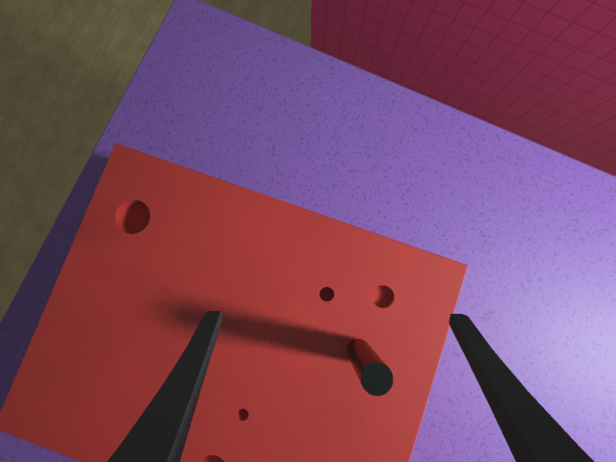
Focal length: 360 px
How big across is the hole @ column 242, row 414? ~6 mm.
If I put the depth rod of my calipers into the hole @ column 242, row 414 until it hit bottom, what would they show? ~5 mm.
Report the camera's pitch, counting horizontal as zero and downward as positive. ~83 deg.
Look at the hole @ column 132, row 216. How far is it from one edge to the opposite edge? ~19 mm.
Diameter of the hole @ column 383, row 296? ~12 mm.
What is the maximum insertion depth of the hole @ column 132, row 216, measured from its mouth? ~11 mm.
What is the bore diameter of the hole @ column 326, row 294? ~8 mm.
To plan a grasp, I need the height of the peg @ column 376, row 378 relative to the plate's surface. ~51 mm.
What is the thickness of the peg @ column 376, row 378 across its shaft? ~13 mm.
